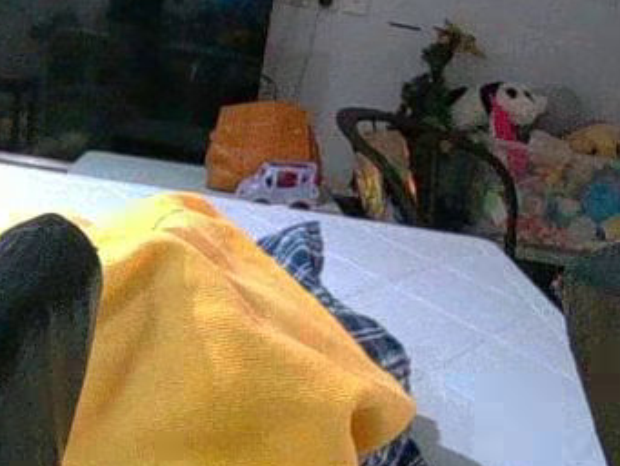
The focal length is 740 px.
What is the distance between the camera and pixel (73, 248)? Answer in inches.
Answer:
3.5 inches.
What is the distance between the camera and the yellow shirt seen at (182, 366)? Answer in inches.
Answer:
7.6 inches.
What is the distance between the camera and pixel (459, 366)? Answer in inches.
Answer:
20.6 inches.
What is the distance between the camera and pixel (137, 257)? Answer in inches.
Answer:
7.6 inches.
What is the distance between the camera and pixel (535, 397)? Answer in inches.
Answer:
19.7 inches.
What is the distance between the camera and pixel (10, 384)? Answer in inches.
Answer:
2.6 inches.
